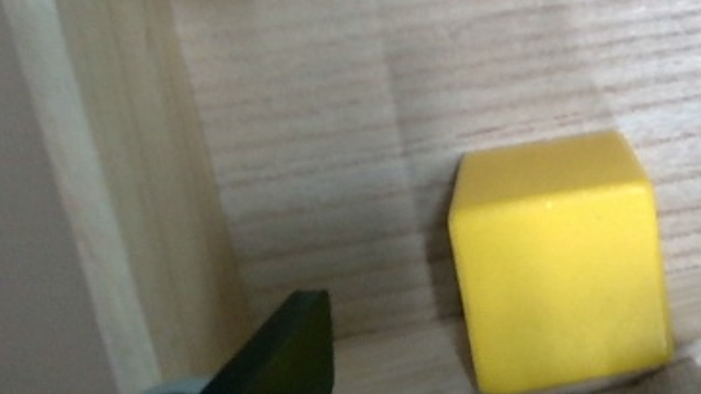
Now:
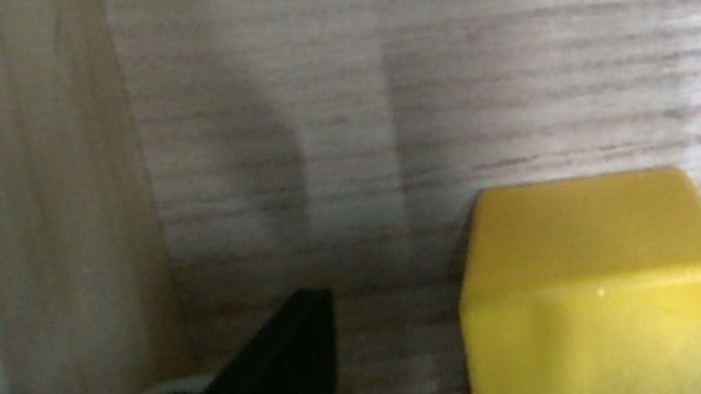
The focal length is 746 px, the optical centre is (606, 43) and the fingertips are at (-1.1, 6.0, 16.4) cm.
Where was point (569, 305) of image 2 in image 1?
[527, 215]
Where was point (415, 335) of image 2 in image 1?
[417, 271]
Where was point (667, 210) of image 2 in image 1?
[603, 154]
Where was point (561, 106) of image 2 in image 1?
[524, 86]
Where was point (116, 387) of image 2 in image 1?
[191, 308]
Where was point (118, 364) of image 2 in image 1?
[192, 291]
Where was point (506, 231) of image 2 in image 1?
[482, 175]
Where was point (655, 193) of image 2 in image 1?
[596, 146]
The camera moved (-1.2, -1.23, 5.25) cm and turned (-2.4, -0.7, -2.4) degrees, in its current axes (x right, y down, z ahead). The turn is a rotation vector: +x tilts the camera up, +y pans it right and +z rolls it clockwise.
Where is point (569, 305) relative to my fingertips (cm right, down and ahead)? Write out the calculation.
Match in image 1: (527, 215)
Lens distortion: small
With the camera's turn undone = (527, 215) rotated by (2.4, 0.7, 2.4) degrees = (530, 179)
Disparity in y = 179 - 305 = -126 px
Pixels from centre = 179 - 43 = 136 px
Depth = (focal length * move down - pixels from centre * move ahead) / disparity = (746 * (-1.23) - 136 * 5.25) / (-126) = (-917.58 - 714) / (-126) = -1631.58 / (-126) = 12.9 cm
Right of the camera = (x - centre x) * depth / focal length = (569 - 606) * 12.9 / 746 = -0.6 cm
Down from the camera = (y - centre y) * depth / focal length = (305 - 43) * 12.9 / 746 = 4.5 cm
From the fingertips = (right, down, depth) - fingertips = (-0.6, 4.5, 12.9) - (-1.1, 6.0, 16.4) = (0.5, -1.5, -3.5) cm
Between the fingers? no
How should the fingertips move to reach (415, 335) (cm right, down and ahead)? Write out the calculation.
Match in image 1: (417, 271)
Lens distortion: small
With the camera's turn undone = (417, 271) rotated by (2.4, 0.7, 2.4) degrees = (420, 229)
Disparity in y = 229 - 335 = -106 px
Pixels from centre = 229 - 43 = 186 px
Depth = (focal length * move down - pixels from centre * move ahead) / disparity = (746 * (-1.23) - 186 * 5.25) / (-106) = (-917.58 - 976.5) / (-106) = -1894.08 / (-106) = 17.9 cm
Right of the camera = (x - centre x) * depth / focal length = (415 - 606) * 17.9 / 746 = -4.6 cm
Down from the camera = (y - centre y) * depth / focal length = (335 - 43) * 17.9 / 746 = 7.0 cm
From the fingertips = (right, down, depth) - fingertips = (-4.6, 7.0, 17.9) - (-1.1, 6.0, 16.4) = (-3.5, 1.0, 1.5) cm
Between the fingers? maybe
